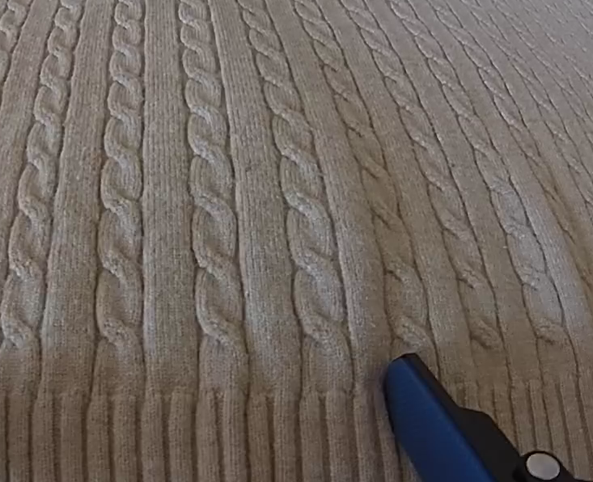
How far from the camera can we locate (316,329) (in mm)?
122

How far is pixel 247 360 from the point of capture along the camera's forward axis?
115 mm

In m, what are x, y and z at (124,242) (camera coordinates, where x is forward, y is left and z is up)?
(0.126, 0.045, 0.000)

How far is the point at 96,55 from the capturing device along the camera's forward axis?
6.57 inches

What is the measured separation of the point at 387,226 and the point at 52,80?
0.407ft

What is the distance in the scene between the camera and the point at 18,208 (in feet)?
0.409

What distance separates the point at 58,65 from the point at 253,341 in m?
0.125

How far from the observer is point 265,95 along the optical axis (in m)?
0.168

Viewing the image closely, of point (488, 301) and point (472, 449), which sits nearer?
point (472, 449)

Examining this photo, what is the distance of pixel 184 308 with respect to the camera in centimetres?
11.9

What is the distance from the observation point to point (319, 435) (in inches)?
4.29

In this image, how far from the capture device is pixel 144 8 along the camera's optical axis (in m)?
0.190

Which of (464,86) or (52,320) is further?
(464,86)

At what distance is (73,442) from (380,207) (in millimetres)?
106

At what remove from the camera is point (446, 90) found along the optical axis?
0.194 metres

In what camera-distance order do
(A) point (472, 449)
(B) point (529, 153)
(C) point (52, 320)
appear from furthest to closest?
(B) point (529, 153) > (C) point (52, 320) > (A) point (472, 449)

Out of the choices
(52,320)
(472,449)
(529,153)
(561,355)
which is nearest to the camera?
(472,449)

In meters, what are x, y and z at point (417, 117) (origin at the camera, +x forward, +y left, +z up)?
(0.179, -0.047, 0.045)

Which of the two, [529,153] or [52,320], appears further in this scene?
[529,153]

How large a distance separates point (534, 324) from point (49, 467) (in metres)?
0.136

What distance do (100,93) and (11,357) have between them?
95 millimetres

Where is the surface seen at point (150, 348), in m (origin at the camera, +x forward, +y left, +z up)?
(0.112, 0.034, -0.026)

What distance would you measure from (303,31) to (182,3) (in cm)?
5.4
